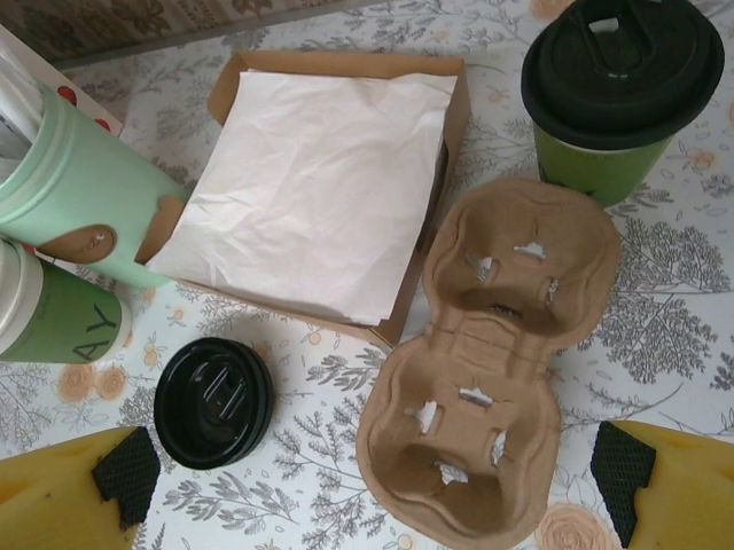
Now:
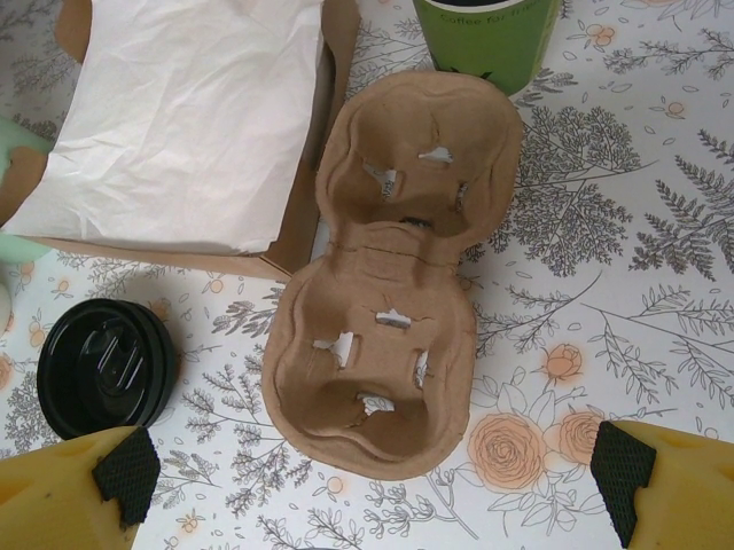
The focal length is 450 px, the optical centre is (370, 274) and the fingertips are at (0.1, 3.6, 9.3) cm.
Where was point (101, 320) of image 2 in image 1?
[213, 354]
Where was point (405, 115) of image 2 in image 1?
[509, 214]
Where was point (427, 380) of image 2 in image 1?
[505, 462]
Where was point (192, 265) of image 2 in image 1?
[295, 316]
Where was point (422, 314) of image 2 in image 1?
[504, 397]
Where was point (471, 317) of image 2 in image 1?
[557, 414]
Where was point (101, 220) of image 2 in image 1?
[228, 270]
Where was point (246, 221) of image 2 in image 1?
[358, 293]
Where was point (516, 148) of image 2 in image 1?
[613, 265]
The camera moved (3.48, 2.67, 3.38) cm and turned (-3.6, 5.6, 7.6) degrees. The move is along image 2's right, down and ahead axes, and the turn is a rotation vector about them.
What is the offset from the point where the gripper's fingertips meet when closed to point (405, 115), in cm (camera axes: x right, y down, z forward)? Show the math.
Match in image 1: (509, 214)
Lens distortion: small
Corrected for the turn = (509, 214) rotated by (3.6, -5.6, -7.6) degrees = (453, 172)
Parallax in y = 172 - 115 = 57 px
Pixels from centre = 172 - 274 = -102 px
Depth = (focal length · move down - pixels from centre · move ahead) / parallax = (450 · 2.67 - (-102) · 3.38) / 57 = (1201.5 - (-344.76)) / 57 = 1546.26 / 57 = 27.1 cm
Right of the camera = (x - centre x) · depth / focal length = (405 - 370) · 27.1 / 450 = 2.1 cm
Down from the camera = (y - centre y) · depth / focal length = (115 - 274) · 27.1 / 450 = -9.6 cm
From the fingertips = (right, down, depth) - fingertips = (2.1, -9.6, 27.1) - (0.1, 3.6, 9.3) = (2.0, -13.2, 17.8) cm
Is that point where the fingertips would close? no
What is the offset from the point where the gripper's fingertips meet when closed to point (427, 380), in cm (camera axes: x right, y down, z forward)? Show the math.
Match in image 1: (505, 462)
Lens distortion: small
Corrected for the turn = (505, 462) rotated by (3.6, -5.6, -7.6) degrees = (476, 410)
Parallax in x = 476 - 427 = 49 px
Pixels from centre = 476 - 370 = 106 px
Depth = (focal length · move right - pixels from centre · move ahead) / parallax = (450 · 3.48 - 106 · 3.38) / 49 = (1566 - 358.28) / 49 = 1207.72 / 49 = 24.6 cm
Right of the camera = (x - centre x) · depth / focal length = (427 - 370) · 24.6 / 450 = 3.1 cm
Down from the camera = (y - centre y) · depth / focal length = (380 - 274) · 24.6 / 450 = 5.8 cm
From the fingertips = (right, down, depth) - fingertips = (3.1, 5.8, 24.6) - (0.1, 3.6, 9.3) = (3.0, 2.2, 15.3) cm
Is that point where the fingertips would close? no
